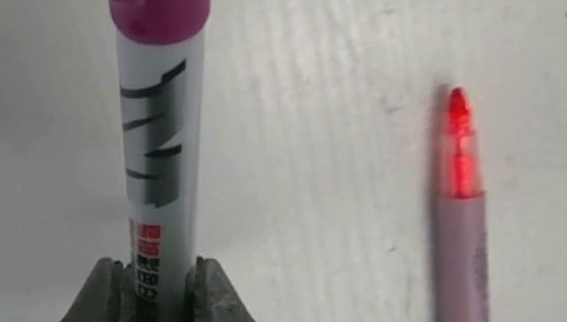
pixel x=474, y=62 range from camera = 7 in
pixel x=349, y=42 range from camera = 7 in
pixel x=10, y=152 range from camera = 7 in
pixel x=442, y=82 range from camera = 7 in
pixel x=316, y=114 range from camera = 7 in
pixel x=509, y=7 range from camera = 7 in
